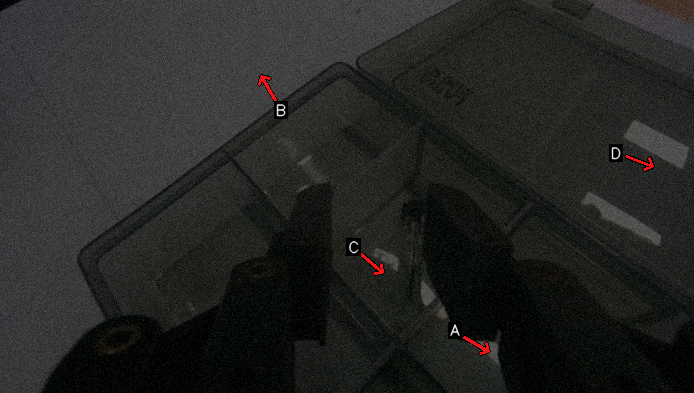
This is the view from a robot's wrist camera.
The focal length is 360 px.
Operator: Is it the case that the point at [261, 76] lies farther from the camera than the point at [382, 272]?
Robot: Yes.
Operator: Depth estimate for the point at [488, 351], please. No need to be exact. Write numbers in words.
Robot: One hundred thirty-four millimetres.
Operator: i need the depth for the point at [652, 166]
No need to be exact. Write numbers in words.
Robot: One hundred sixty-three millimetres.
